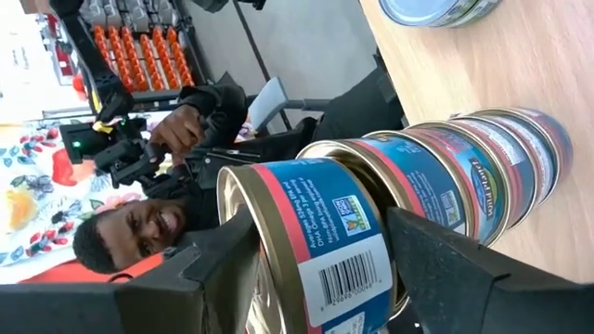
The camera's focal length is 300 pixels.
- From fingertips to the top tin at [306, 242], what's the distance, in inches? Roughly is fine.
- 1 in
